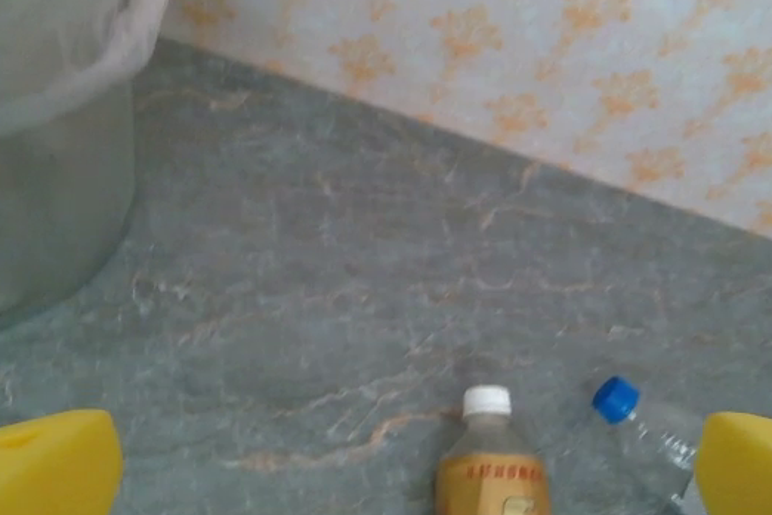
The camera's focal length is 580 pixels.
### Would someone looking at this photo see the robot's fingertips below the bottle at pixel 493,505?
No.

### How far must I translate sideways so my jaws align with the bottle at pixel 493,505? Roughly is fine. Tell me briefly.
0.05 m to the right or so.

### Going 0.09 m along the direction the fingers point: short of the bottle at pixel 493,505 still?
Yes

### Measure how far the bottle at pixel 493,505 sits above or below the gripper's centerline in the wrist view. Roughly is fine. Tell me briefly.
0.21 m down in the wrist view.

